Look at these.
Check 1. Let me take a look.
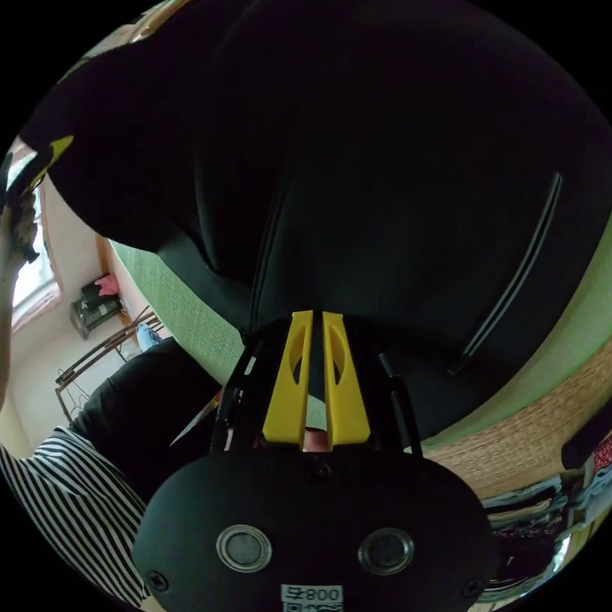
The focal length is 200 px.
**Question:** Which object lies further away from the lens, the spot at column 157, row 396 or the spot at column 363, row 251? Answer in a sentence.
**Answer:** In terms of distance to the camera, between the spot at column 157, row 396 and the spot at column 363, row 251 the larger belongs to the spot at column 157, row 396.

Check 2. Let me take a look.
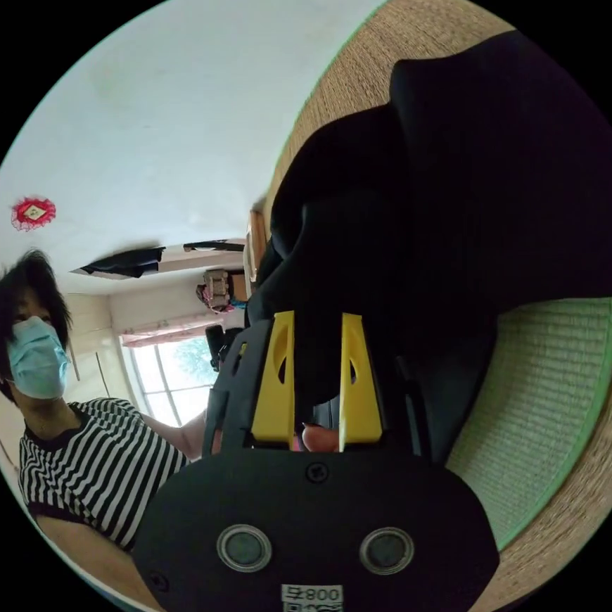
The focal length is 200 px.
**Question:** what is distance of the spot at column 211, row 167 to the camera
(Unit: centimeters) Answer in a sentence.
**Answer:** The camera is separated from the spot at column 211, row 167 by 49.1 centimeters.

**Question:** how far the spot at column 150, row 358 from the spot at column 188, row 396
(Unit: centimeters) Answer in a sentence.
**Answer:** The actual distance between the spot at column 150, row 358 and the spot at column 188, row 396 is close to 102.0 centimeters.

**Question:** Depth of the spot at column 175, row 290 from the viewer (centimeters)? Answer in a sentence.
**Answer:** The scene depth at the spot at column 175, row 290 is 279.4 centimeters.

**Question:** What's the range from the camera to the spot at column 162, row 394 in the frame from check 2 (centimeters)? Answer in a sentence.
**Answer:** The distance from the camera to the spot at column 162, row 394 in the frame from check 2 is 302.0 centimeters.

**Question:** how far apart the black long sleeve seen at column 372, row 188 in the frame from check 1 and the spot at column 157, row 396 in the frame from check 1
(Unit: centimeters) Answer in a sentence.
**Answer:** The black long sleeve seen at column 372, row 188 in the frame from check 1 and the spot at column 157, row 396 in the frame from check 1 sit about 38.0 centimeters from each other.

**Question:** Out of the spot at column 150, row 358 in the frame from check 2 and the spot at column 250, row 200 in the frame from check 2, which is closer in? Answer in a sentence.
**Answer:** Weighing the spot at column 150, row 358 in the frame from check 2 against the spot at column 250, row 200 in the frame from check 2 for camera distance, the nearer is the spot at column 250, row 200 in the frame from check 2.

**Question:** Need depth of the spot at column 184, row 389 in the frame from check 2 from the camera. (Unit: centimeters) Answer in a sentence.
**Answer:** The spot at column 184, row 389 in the frame from check 2 lies at roughly 316.9 centimeters from the camera.

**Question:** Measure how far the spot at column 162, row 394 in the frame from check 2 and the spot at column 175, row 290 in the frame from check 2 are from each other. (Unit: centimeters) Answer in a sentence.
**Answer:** The estimated distance from the spot at column 175, row 290 in the frame from check 2 to the spot at column 162, row 394 in the frame from check 2 is 205.8 centimeters.

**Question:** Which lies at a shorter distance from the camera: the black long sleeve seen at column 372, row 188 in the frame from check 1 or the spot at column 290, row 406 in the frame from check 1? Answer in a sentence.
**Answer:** Between the black long sleeve seen at column 372, row 188 in the frame from check 1 and the spot at column 290, row 406 in the frame from check 1, the lens is nearest to the spot at column 290, row 406 in the frame from check 1.

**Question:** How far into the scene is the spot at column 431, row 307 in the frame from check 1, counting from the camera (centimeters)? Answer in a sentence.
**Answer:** The z-distance from the camera to the spot at column 431, row 307 in the frame from check 1 is 10.7 centimeters.

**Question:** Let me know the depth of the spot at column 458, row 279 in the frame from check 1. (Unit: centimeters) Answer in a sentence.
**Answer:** As far as I can tell, the spot at column 458, row 279 in the frame from check 1 is 9.2 centimeters from the camera.

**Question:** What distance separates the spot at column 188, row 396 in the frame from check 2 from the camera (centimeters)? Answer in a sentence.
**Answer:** The range from the camera to the spot at column 188, row 396 in the frame from check 2 is 319.9 centimeters.

